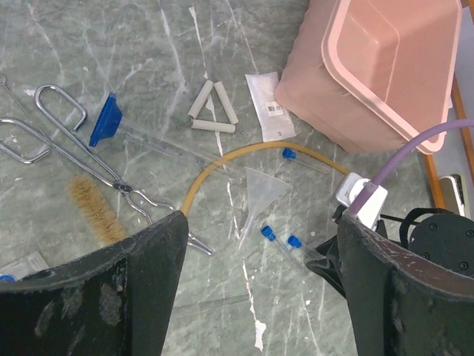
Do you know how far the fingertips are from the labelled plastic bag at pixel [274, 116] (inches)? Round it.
12 in
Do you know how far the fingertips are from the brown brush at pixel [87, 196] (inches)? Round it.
9 in
